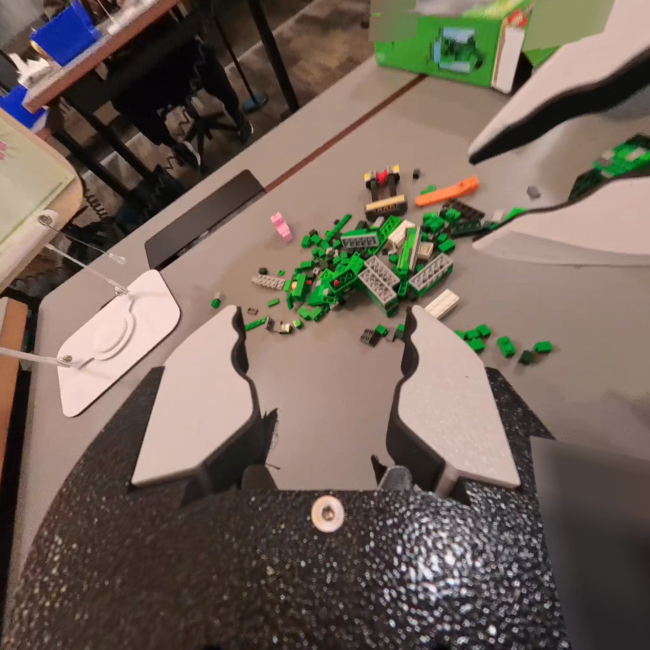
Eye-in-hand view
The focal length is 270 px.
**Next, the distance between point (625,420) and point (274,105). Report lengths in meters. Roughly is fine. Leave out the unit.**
2.82

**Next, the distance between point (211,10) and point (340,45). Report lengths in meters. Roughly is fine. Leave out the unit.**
1.65

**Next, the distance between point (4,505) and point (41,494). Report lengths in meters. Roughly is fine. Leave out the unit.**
0.06

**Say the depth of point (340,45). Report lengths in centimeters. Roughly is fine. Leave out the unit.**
228

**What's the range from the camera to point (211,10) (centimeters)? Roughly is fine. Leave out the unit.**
113

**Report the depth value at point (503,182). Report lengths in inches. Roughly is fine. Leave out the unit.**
13

